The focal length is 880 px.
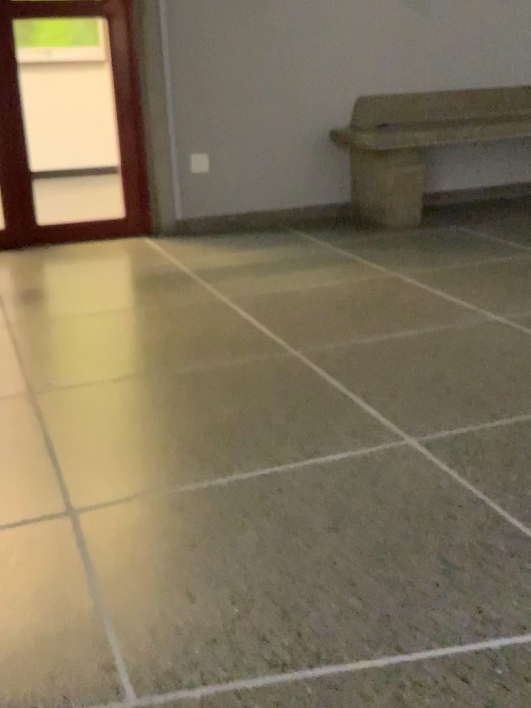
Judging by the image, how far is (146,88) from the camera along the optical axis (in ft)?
13.6

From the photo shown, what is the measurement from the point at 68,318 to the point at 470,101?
8.65ft

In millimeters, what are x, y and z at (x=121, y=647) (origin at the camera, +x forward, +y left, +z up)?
(1288, 204, -415)

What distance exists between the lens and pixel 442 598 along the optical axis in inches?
53.7

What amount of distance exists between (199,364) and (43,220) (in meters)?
2.15

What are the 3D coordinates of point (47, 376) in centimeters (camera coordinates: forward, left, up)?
(239, 58, -6)

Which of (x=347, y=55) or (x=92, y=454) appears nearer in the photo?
(x=92, y=454)

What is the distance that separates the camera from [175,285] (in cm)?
328

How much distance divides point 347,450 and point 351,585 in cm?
50

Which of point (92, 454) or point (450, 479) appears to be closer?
point (450, 479)

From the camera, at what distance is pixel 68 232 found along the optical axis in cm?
431

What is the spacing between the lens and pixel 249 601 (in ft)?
4.53

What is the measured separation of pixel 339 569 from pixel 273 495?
280 mm

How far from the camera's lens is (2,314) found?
3.00 metres

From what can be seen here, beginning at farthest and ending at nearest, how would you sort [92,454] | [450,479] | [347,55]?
[347,55], [92,454], [450,479]

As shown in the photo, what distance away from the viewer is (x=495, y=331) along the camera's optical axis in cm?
262

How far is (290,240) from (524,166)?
138cm

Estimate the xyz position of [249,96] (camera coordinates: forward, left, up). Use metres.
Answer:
(4.30, 0.08, 1.27)

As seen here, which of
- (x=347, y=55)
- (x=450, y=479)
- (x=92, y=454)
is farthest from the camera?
(x=347, y=55)

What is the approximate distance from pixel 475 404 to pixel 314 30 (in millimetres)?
2832

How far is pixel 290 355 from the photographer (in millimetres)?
2477

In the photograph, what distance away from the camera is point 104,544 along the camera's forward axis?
5.10 ft
